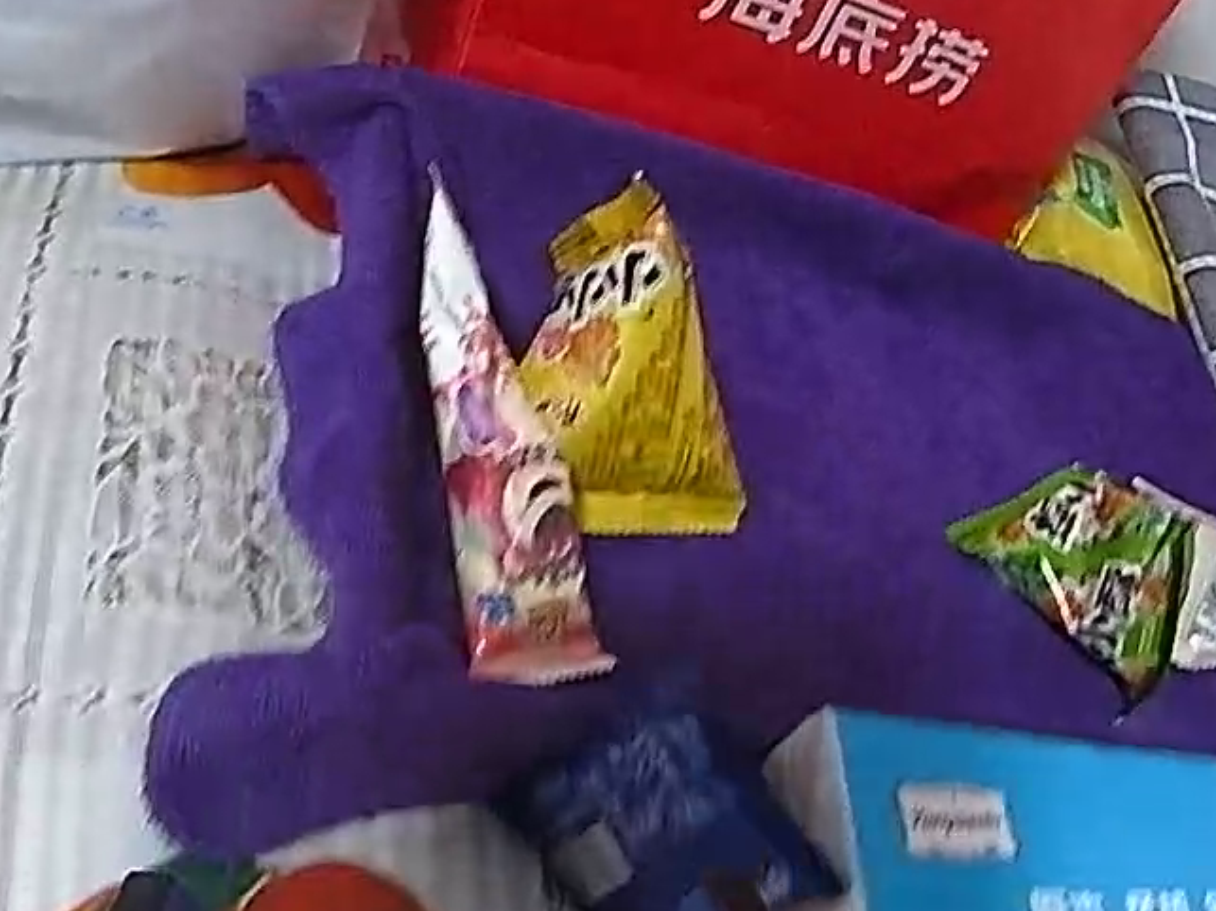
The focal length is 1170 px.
In image coordinates, is the purple towel at (904, 373) located right or left of the yellow snack packet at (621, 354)?
Answer:
right
Is the yellow snack packet too wide to fit between the fingers when they open to 0.09 m? Answer yes or no.
Answer:
no
